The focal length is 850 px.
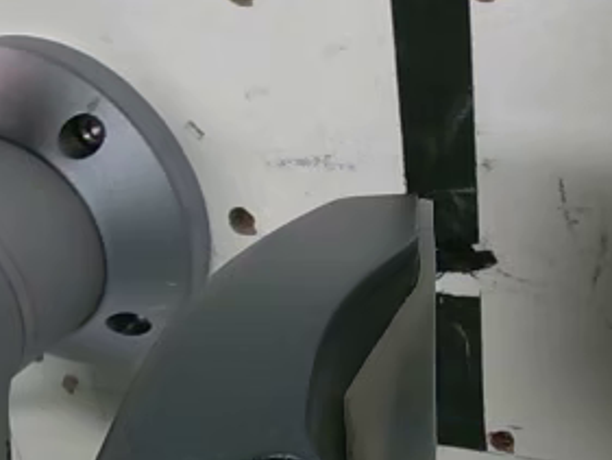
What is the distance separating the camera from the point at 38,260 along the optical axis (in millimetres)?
232

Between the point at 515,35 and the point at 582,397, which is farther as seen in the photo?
the point at 582,397

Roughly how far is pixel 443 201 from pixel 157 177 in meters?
0.081

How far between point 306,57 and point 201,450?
6.55 inches

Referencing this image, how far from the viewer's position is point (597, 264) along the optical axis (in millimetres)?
220

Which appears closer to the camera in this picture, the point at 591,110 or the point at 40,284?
the point at 591,110

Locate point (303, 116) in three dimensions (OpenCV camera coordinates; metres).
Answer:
(0.000, -0.030, 0.236)

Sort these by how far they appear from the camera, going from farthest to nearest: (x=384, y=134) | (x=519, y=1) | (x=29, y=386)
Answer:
1. (x=29, y=386)
2. (x=384, y=134)
3. (x=519, y=1)

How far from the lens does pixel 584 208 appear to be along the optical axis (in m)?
0.215

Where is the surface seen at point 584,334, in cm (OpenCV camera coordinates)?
(7.8, 2.9, 23.0)

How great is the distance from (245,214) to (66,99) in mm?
58

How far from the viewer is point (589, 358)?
0.765 feet

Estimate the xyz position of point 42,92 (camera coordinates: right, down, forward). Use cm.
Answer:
(-7.2, -3.7, 24.8)

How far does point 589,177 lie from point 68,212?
0.141m

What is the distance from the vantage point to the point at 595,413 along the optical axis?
239mm

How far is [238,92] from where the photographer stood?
9.52 inches

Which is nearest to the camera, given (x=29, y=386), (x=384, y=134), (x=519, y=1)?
(x=519, y=1)

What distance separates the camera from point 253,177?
251 millimetres

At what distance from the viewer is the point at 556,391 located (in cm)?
24.2

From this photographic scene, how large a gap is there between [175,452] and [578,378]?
0.185m

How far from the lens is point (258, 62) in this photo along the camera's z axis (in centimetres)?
23.5

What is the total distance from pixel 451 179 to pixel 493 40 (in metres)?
0.038

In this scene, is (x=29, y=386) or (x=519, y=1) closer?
(x=519, y=1)
